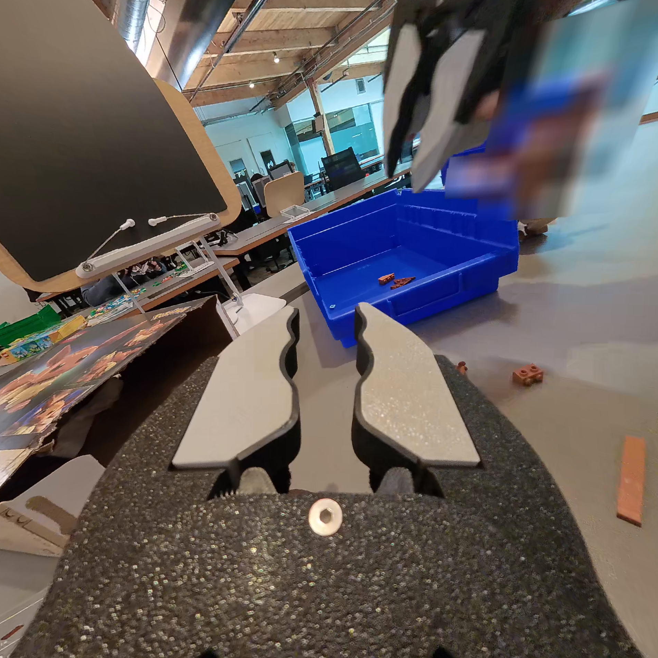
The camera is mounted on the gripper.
The range from the camera to the point at (157, 204) is 42.8 centimeters.
Relative to the camera, the point at (210, 299) sits at a depth of 36.1 centimeters.
Of the point at (513, 345) and the point at (261, 0), the camera is farther from the point at (261, 0).
Depth comparison of the point at (264, 301) and the point at (617, 442): the farther is the point at (264, 301).
The point at (343, 226) appears at a camera distance of 50.4 centimeters.
The distance of the point at (210, 299) from the point at (157, 204) is about 20.2 centimeters.
